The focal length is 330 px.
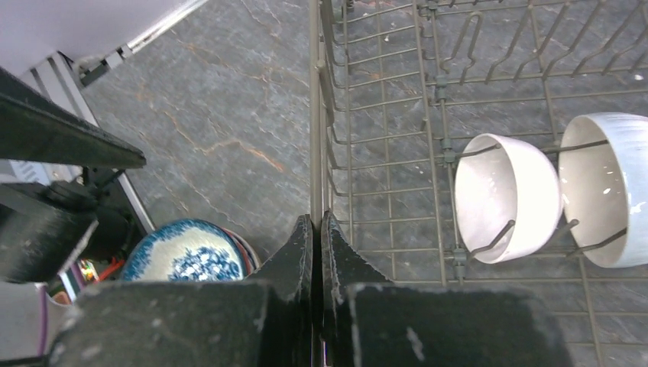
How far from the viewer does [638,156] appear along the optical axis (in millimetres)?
209

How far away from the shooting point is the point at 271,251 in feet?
1.236

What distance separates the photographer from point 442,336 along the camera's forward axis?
0.102 feet

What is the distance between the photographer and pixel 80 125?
0.474ft

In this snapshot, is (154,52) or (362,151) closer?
(362,151)

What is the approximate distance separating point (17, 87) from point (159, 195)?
30.4 centimetres

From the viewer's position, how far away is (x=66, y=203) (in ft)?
0.943

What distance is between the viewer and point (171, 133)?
0.435m

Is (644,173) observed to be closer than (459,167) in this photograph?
Yes

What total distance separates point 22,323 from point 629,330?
651 mm

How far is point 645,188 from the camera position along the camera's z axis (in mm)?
204

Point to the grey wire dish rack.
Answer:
(315, 115)

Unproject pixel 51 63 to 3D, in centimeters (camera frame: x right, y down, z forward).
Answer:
(-40.9, -18.2, 49.4)

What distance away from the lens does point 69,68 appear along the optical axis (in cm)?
49.4

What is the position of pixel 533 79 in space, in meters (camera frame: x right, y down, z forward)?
(0.250, -0.124, 0.387)

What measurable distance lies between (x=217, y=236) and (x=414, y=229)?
0.206 meters

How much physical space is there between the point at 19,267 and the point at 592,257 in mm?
459

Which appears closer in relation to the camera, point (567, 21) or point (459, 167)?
point (459, 167)
